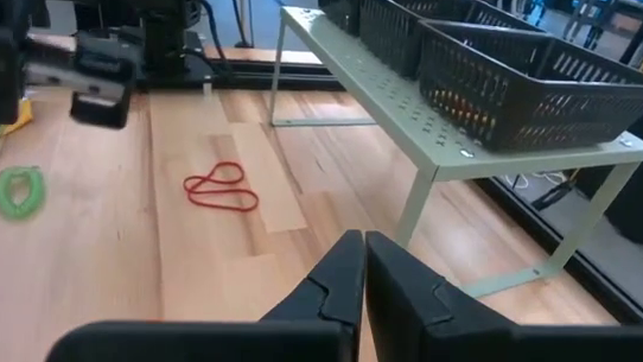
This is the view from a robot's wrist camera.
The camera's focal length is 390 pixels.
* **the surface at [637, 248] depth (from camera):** 193 cm
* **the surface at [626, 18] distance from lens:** 260 cm
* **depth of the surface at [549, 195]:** 202 cm
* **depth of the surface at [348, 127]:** 57 cm
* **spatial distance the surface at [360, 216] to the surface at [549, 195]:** 200 cm
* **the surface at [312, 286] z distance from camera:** 7 cm
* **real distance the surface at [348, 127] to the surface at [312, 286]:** 51 cm
